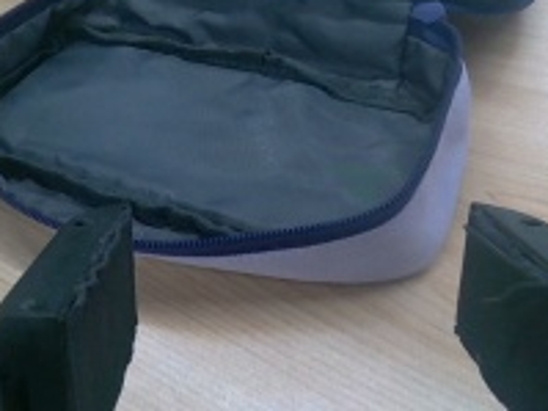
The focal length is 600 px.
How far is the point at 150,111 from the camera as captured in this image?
268 mm

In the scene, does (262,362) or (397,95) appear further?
(397,95)

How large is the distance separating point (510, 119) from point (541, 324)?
195mm

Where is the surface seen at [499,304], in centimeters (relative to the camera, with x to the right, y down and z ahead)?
(3.2, 1.4, 8.7)

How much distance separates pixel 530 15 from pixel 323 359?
206 millimetres

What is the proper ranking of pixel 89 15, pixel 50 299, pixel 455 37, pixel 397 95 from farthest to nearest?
pixel 89 15
pixel 397 95
pixel 455 37
pixel 50 299

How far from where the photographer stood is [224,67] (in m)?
0.28

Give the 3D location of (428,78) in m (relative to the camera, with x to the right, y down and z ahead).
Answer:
(0.062, -0.052, 0.247)

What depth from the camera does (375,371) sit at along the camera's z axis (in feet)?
0.63

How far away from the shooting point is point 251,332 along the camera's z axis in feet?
0.67

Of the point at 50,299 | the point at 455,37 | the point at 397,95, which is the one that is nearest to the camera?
the point at 50,299

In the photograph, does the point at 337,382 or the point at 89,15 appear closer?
the point at 337,382

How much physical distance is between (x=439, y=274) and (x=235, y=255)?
7.5cm

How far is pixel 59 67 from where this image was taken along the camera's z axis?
291 millimetres

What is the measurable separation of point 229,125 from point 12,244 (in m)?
0.10

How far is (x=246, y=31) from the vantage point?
286 mm

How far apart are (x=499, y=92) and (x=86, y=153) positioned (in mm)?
181

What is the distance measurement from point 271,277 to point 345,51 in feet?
0.37

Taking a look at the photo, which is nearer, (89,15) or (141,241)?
(141,241)

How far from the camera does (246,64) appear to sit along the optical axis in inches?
11.08

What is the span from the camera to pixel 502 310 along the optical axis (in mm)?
86

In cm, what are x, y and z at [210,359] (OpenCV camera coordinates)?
(-2.1, 5.2, 20.1)

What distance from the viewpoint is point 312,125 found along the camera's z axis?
25.2 cm
